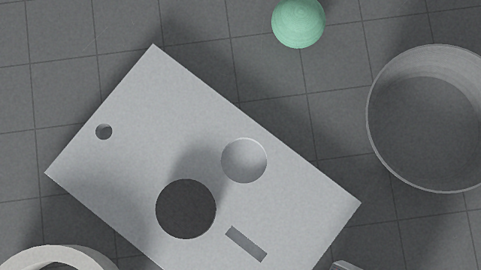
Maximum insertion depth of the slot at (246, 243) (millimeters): 6 millimetres
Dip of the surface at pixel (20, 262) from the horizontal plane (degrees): 0°
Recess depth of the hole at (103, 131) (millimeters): 14 millimetres
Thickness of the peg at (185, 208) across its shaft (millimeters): 44 millimetres
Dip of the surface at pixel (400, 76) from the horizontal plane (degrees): 67°
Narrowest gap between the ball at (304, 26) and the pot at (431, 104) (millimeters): 56 millimetres
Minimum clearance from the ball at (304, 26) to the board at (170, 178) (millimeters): 62 millimetres
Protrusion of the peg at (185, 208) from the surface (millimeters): 15 millimetres
